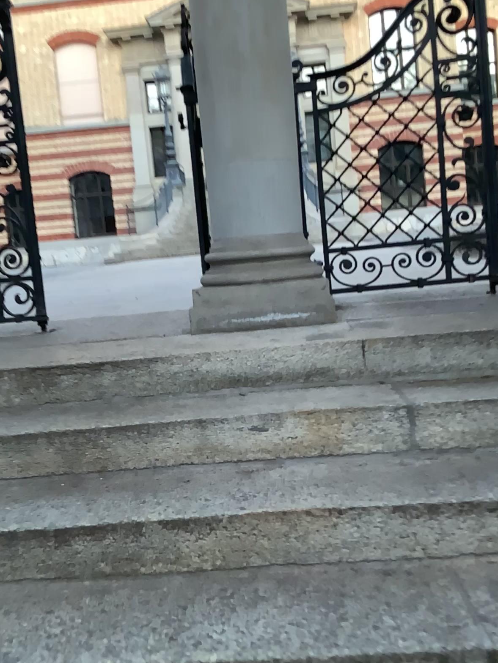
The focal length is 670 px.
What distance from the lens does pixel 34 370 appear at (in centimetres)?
230

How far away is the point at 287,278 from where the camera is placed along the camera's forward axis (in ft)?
8.47

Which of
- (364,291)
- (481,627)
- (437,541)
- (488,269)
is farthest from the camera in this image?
(364,291)

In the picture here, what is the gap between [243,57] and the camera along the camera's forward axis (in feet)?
8.34

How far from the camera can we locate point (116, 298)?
439 centimetres

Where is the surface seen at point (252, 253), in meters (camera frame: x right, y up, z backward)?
(0.02, 0.31, -2.64)

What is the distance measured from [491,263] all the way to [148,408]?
6.10ft

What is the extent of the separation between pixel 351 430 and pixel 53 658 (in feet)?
3.01

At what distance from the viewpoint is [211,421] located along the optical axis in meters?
1.94

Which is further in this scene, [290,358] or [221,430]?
[290,358]

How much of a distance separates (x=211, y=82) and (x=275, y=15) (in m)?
0.35

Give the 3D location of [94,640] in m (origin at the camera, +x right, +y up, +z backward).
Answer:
(-0.30, -0.60, -1.33)

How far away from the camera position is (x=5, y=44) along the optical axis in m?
3.12

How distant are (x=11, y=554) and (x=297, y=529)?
0.67 metres

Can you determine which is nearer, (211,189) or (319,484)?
(319,484)

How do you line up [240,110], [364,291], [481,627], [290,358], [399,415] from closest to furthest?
1. [481,627]
2. [399,415]
3. [290,358]
4. [240,110]
5. [364,291]

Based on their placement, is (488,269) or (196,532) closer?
(196,532)

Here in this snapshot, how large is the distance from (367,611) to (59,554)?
71cm

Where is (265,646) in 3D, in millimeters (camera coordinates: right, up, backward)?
(30, -577, -1264)

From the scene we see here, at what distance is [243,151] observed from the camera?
2.59 m

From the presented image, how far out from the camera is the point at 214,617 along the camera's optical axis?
4.48ft

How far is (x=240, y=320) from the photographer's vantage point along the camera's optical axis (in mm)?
2571

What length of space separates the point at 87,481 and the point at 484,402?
109cm
